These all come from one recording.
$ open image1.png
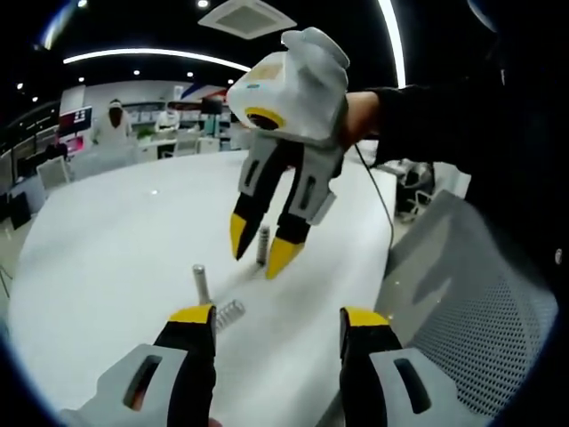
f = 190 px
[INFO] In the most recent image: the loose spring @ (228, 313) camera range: 180 mm
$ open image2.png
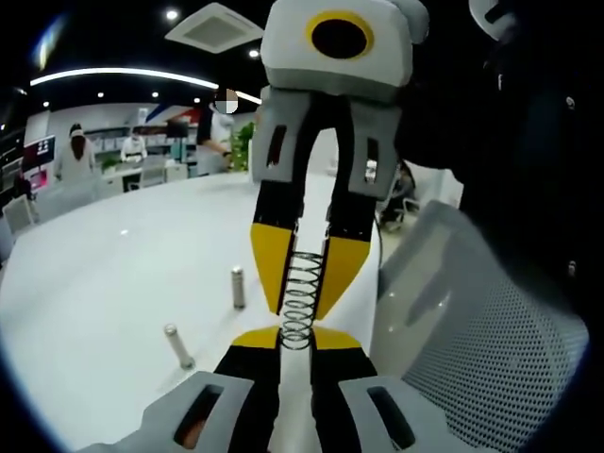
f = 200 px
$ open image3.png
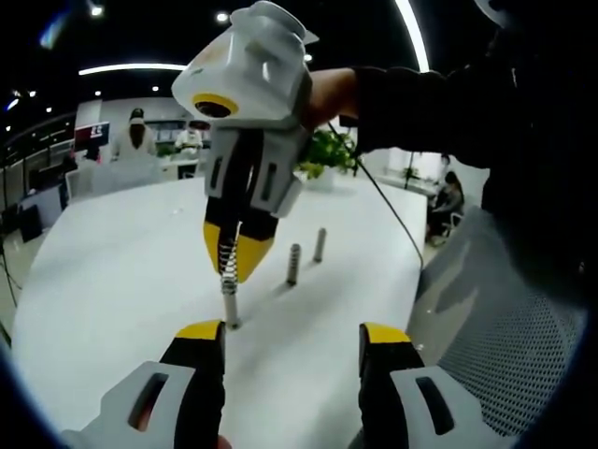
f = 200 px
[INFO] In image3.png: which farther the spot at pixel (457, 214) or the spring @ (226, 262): the spot at pixel (457, 214)
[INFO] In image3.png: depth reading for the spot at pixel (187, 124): 3523 mm
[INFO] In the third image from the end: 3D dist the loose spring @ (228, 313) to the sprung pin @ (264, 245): 104 mm
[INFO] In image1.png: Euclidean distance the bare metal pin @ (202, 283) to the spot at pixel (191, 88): 5050 mm
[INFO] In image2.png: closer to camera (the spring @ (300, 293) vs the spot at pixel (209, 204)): the spring @ (300, 293)
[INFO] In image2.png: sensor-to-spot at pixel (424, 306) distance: 199 mm
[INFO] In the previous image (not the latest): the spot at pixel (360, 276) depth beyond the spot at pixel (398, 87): 267 mm
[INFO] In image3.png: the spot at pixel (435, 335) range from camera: 169 mm
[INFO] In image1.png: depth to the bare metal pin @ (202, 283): 161 mm
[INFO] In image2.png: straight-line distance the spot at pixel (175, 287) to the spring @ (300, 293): 240 mm
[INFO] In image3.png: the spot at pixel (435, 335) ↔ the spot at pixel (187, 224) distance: 516 mm
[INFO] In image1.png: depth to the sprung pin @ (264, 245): 252 mm
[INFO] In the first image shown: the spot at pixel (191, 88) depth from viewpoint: 3360 mm
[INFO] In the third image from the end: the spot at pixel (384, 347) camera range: 62 mm
